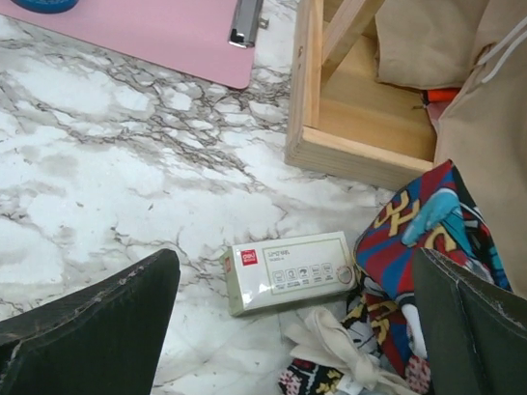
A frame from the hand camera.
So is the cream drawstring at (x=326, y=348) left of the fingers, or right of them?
right
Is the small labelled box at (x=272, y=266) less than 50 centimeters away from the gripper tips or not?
yep
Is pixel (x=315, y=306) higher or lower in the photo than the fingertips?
lower
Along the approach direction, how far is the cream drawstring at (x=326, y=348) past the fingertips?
4 centimeters
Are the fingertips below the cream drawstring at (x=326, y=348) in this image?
nope
